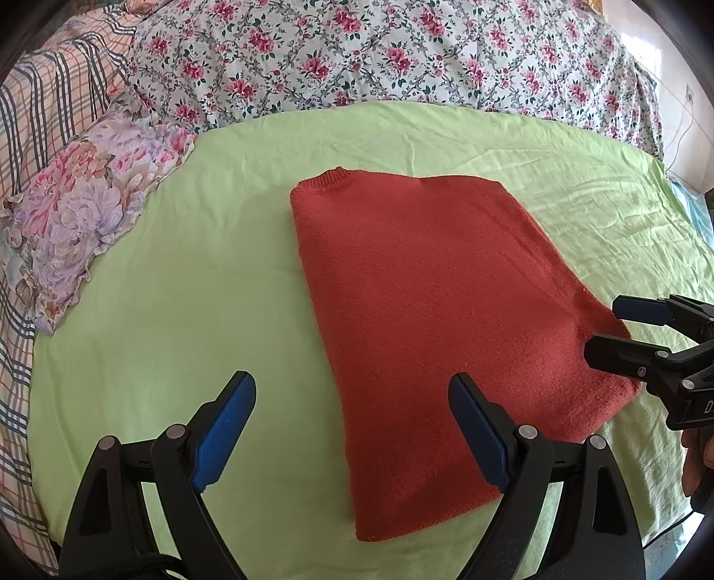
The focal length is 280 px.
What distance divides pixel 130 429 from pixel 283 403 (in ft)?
0.504

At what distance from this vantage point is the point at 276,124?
0.401m

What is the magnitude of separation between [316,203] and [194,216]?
0.193 metres

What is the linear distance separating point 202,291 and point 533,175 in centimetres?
48.4

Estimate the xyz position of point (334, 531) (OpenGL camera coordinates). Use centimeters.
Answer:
(-1.1, -14.5, -13.0)

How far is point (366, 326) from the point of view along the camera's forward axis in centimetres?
17.1

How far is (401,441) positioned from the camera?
5.24 inches

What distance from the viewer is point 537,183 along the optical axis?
32.9 cm

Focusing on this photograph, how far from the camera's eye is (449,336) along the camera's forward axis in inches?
6.57

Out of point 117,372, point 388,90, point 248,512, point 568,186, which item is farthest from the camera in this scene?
point 388,90

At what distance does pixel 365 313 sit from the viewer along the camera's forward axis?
17.7 centimetres

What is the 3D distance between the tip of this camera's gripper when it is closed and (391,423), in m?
0.039

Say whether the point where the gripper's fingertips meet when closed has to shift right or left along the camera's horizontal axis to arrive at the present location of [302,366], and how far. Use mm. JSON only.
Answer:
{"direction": "left", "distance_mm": 37}

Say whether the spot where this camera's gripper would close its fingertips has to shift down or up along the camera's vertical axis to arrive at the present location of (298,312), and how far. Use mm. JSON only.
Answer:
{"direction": "up", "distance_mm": 25}

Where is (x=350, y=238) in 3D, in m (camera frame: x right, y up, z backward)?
(-0.001, 0.053, -0.228)

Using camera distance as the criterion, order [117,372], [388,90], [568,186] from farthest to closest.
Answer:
[388,90], [568,186], [117,372]

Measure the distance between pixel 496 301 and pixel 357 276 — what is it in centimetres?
10.3

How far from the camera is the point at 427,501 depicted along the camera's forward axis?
116 mm

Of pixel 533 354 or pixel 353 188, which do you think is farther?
pixel 353 188

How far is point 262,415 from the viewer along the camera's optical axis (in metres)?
0.182

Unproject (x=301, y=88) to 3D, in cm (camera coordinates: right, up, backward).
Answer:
(-8.7, 37.1, -37.4)

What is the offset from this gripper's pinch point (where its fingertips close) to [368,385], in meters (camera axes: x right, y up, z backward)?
(0.010, -0.014, -0.023)

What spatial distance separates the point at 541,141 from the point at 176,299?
630mm

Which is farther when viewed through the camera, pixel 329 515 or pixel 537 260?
pixel 537 260

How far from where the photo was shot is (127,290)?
0.269 metres

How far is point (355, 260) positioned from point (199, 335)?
0.516ft

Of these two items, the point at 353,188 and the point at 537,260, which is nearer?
the point at 537,260
